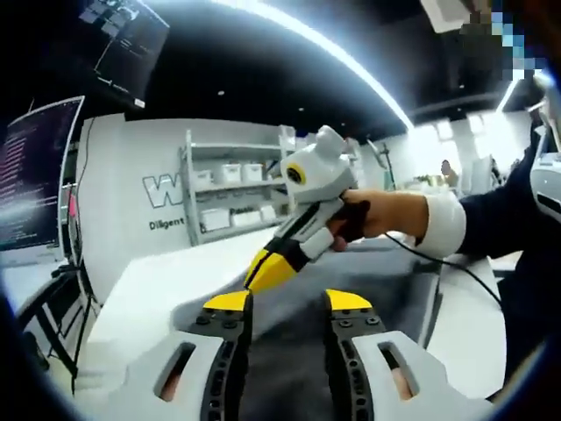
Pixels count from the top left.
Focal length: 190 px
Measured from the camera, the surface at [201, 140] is 2699 mm away.
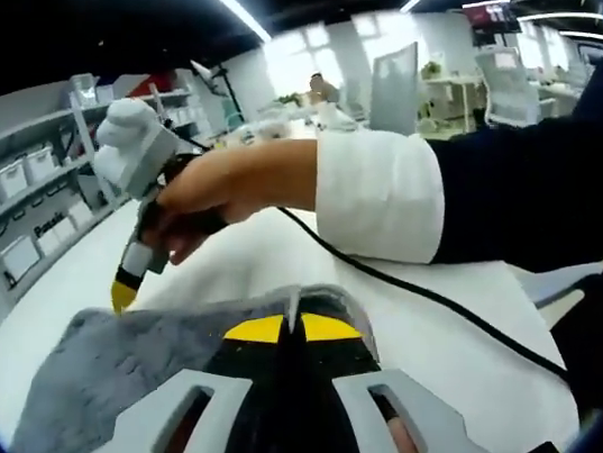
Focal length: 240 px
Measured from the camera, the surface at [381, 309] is 147 mm away.
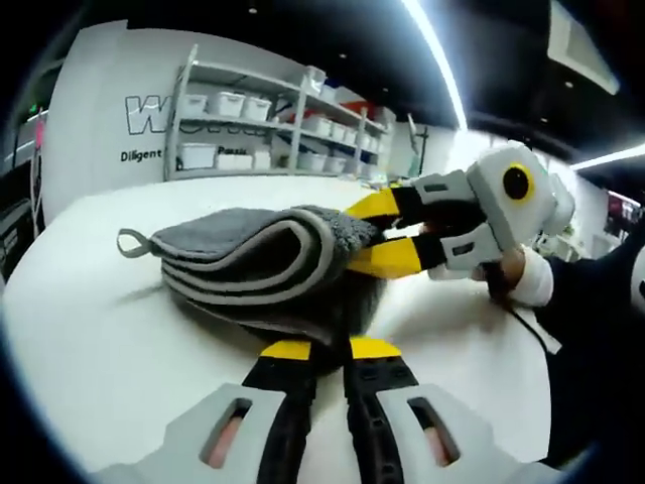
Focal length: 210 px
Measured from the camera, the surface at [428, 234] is 129 mm away.
